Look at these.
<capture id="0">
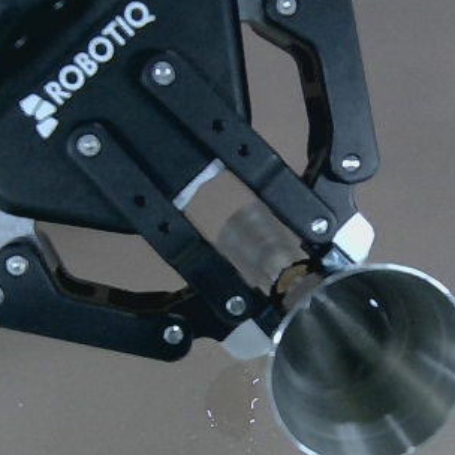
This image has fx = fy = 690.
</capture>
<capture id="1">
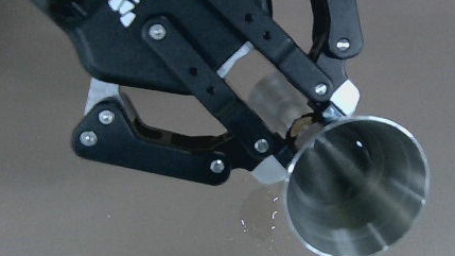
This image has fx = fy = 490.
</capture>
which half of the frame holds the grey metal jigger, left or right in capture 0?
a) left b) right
b
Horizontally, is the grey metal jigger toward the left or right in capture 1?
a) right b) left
a
